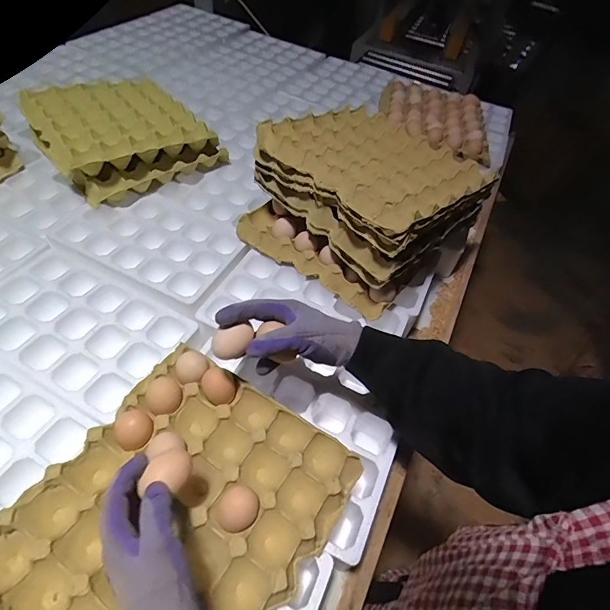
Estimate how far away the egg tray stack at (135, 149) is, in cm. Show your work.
Edges: (39, 148), (212, 130)
True span ≈ 35.7 cm
Span in the image = √((212 − 39)² + (148 − 130)²) = 174 px
Focal length ≈ 400 px
Distance = focal length × true span / span in the image = 400 × 35.7 / 174 = 82.1 cm
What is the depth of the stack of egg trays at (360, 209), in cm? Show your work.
Edges: (261, 122), (415, 264)
True span ≈ 34.3 cm
Span in the image = √((415 − 261)² + (264 − 122)²) = 209 px
Distance = focal length × true span / span in the image = 400 × 34.3 / 209 = 65.6 cm
